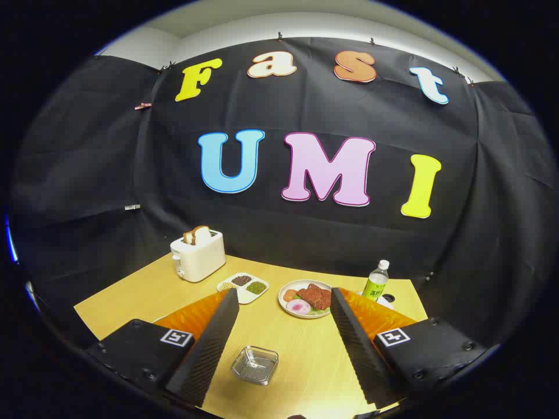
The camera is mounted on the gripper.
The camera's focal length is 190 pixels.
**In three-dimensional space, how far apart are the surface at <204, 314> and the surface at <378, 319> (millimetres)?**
109

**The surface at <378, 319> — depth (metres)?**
0.084

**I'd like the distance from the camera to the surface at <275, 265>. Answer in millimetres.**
822

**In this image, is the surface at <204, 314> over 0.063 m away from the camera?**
yes

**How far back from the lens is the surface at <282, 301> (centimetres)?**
54.8

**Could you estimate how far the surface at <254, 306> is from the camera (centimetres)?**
53.2

